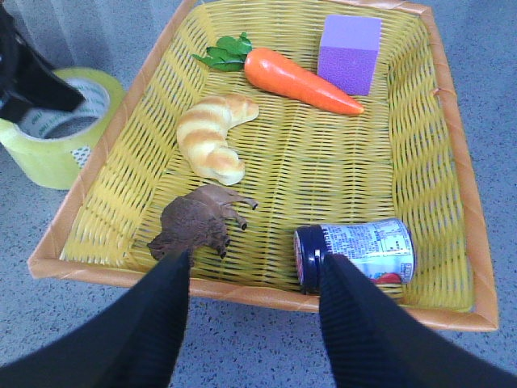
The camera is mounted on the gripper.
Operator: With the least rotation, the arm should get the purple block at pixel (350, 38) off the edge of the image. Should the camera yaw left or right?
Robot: left
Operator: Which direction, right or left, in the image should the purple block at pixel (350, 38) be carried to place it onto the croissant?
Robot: left
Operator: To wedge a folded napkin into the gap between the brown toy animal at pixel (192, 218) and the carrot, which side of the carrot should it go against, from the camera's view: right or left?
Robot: left
